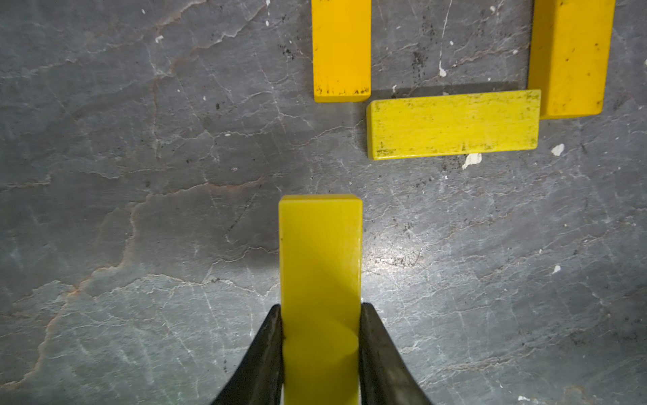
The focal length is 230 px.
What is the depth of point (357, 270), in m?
0.077
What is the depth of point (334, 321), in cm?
7.9
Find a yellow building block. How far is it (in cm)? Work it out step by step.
Position in the image: (419, 127)
Edge pixels: (367, 130), (538, 119)
Size in the image = sqrt((538 - 367)^2 + (130 - 119)^2) = 171 px
Actual size ≈ 9.1 cm
Distance from the camera = focal length * actual size / size in the image = 230 * 9.1 / 171 = 12.2 cm
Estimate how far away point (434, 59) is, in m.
0.127
